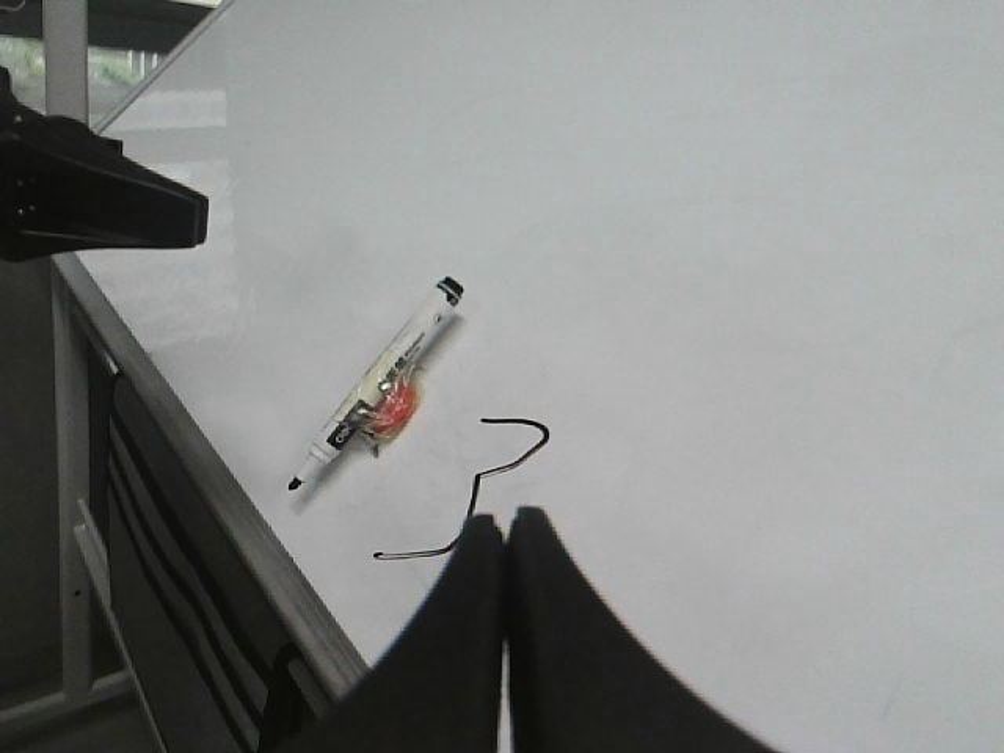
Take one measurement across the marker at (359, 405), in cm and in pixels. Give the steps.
True span ≈ 13.7 cm
Opposite edges: (291, 490), (458, 284)
Apparent span = √((458 - 291)² + (490 - 284)²) = 265 px
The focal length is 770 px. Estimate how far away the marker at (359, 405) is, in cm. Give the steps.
Distance from the camera = focal length × true span / apparent span = 770 × 13.7 / 265 = 39.8 cm
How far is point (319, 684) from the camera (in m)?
0.356
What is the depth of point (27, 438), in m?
0.962
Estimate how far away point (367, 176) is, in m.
0.551
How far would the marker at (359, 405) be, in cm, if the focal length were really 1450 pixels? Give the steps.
Distance from the camera = focal length × true span / apparent span = 1450 × 13.7 / 265 = 75.0 cm
